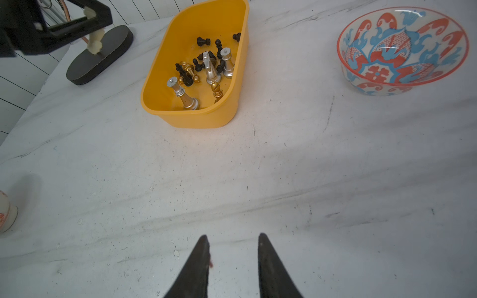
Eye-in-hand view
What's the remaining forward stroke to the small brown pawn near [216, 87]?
Roughly 207 mm.
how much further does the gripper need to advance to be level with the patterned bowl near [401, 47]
Roughly 200 mm.
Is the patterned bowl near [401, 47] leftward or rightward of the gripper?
Right.
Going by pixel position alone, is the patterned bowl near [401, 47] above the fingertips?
Yes.
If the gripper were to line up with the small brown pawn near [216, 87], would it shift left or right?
Left.
